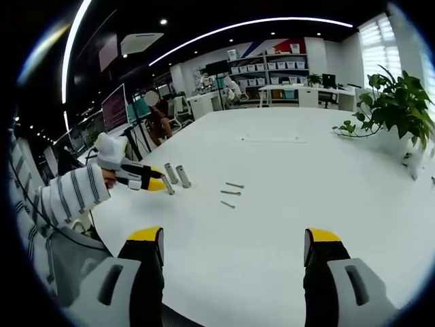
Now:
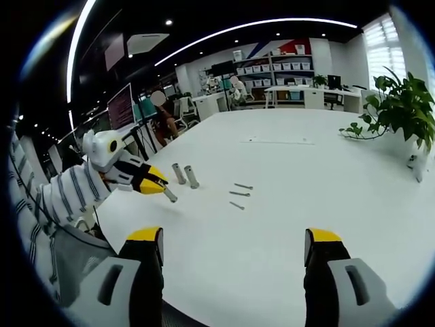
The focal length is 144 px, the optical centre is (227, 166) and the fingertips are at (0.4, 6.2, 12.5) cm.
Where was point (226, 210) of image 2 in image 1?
[219, 209]
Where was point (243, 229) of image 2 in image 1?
[235, 229]
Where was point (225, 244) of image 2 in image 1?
[218, 243]
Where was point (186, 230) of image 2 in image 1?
[179, 230]
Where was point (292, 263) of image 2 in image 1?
[287, 263]
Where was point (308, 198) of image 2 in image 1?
[301, 197]
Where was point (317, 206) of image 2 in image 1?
[311, 205]
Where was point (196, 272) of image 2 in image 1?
[190, 272]
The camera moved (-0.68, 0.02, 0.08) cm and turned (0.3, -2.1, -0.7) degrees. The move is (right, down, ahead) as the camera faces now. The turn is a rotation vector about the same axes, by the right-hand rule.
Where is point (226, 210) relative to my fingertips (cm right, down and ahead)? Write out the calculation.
In image 1: (219, 209)
Lens distortion: small
With the camera's turn undone = (219, 209) rotated by (-0.3, 2.1, 0.7) degrees = (224, 210)
Shift in x = 224 - 226 = -2 px, too small to triangulate
Depth ≈ 30.7 cm
Right of the camera ≈ -0.1 cm
Down from the camera ≈ 9.6 cm
From the fingertips = (right, down, depth) - fingertips = (-0.1, 9.6, 30.7) - (0.4, 6.2, 12.5) = (-0.5, 3.4, 18.2) cm
If I closed now, would that point be between the fingertips? no
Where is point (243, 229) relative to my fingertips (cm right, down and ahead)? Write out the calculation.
In image 1: (235, 229)
Lens distortion: small
With the camera's turn undone = (235, 229) rotated by (-0.3, 2.1, 0.7) degrees = (240, 230)
Shift in x = 240 - 243 = -3 px, too small to triangulate
Depth ≈ 25.5 cm
Right of the camera ≈ 3.2 cm
Down from the camera ≈ 12.1 cm
From the fingertips = (right, down, depth) - fingertips = (3.2, 12.1, 25.5) - (0.4, 6.2, 12.5) = (2.8, 5.9, 13.0) cm
If I closed now, would that point be between the fingertips? no
